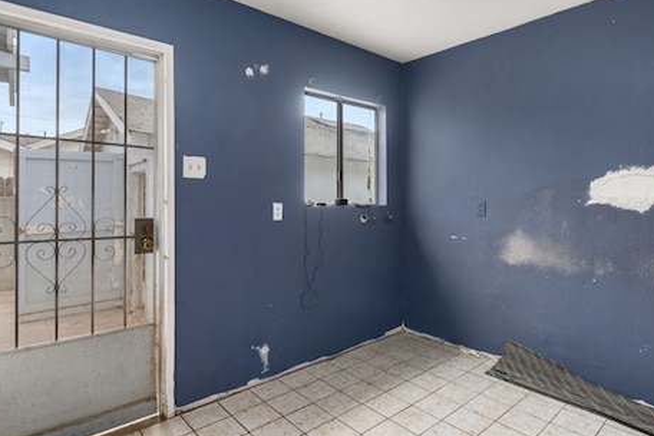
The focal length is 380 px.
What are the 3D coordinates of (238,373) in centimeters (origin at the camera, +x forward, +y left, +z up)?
(266, 58, -104)

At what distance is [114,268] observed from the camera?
225cm

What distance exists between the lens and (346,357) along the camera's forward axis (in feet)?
10.4

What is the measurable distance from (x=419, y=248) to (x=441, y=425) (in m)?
1.65

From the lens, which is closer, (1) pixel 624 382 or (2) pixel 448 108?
(1) pixel 624 382

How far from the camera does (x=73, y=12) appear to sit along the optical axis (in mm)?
1993

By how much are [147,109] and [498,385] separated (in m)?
2.92

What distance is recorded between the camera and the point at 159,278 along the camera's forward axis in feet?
7.69

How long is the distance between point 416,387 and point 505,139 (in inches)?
77.5

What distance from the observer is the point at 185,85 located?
2.35 m

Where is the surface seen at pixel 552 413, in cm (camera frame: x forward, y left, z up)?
(228, -139, -119)

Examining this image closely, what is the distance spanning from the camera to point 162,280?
2330 mm

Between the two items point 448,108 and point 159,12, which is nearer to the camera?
point 159,12

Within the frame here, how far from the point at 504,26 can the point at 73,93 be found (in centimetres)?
290

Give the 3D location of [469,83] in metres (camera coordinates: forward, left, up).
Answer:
(3.10, -1.21, 1.13)

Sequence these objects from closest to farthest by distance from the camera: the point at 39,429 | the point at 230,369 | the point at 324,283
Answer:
the point at 39,429 < the point at 230,369 < the point at 324,283

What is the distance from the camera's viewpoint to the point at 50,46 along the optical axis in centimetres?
202

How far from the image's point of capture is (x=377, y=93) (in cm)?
345

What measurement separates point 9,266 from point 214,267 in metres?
0.99

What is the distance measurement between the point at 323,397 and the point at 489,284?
1566mm

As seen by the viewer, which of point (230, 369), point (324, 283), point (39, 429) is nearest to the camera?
point (39, 429)

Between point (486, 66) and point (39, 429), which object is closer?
point (39, 429)

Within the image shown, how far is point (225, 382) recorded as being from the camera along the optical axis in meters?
2.60
